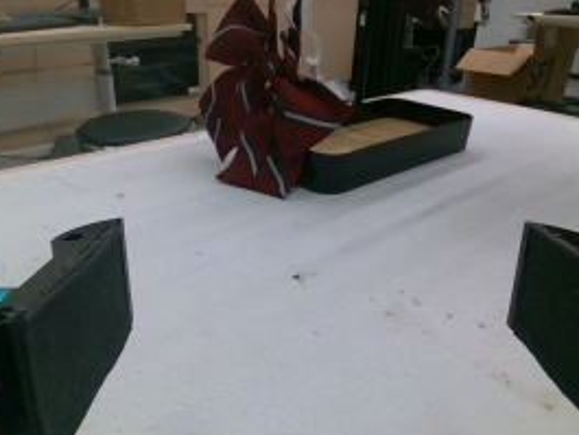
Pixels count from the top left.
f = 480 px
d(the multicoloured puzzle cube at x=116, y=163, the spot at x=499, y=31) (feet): Not in this picture
greater camera distance (the spot at x=138, y=401, the spot at x=359, y=27): spot at x=359, y=27
measured distance the spot at x=468, y=62 to the spot at x=339, y=40 (feet): 5
